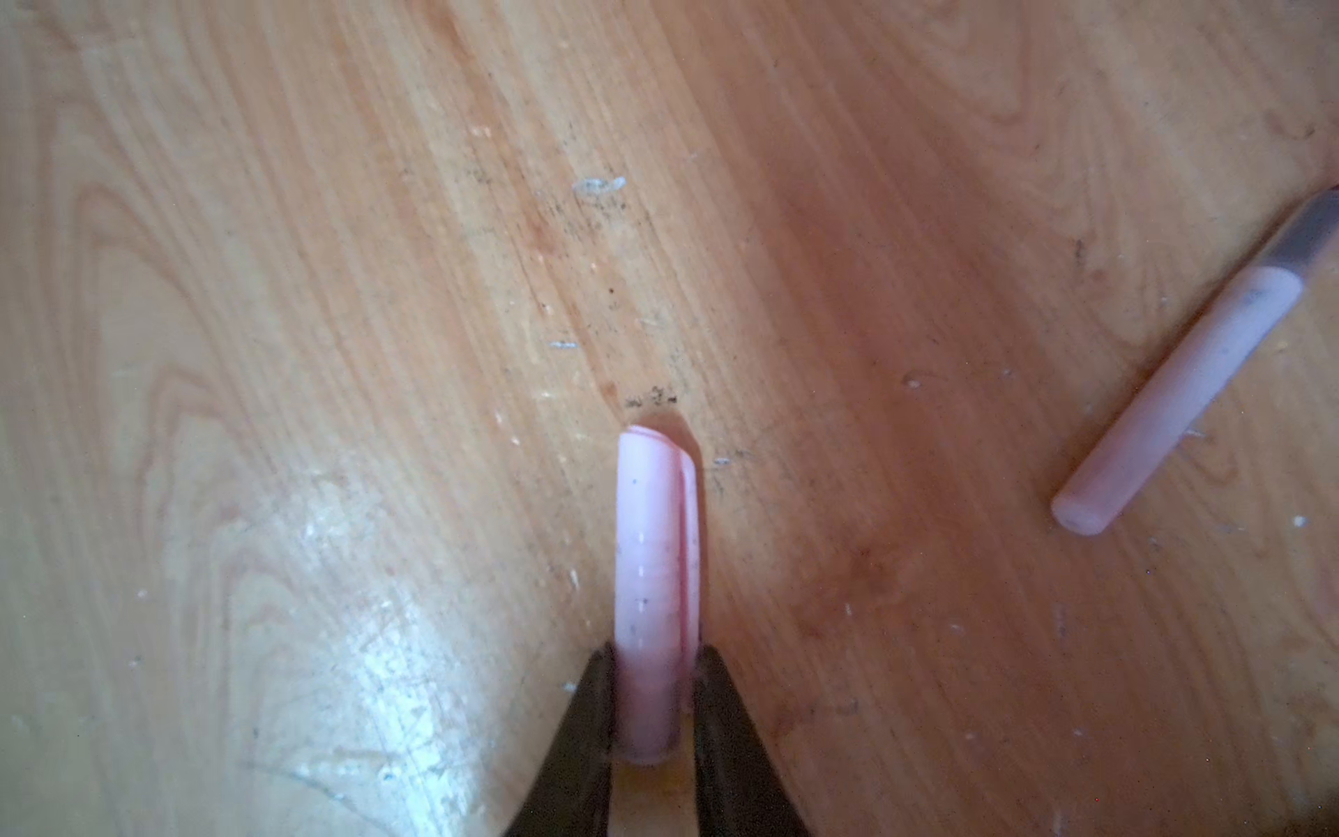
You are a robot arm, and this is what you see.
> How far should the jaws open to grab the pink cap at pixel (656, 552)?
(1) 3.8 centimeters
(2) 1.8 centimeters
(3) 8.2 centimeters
(2)
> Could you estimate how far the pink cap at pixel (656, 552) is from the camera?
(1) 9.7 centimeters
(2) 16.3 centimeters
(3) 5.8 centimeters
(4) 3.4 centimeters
(1)
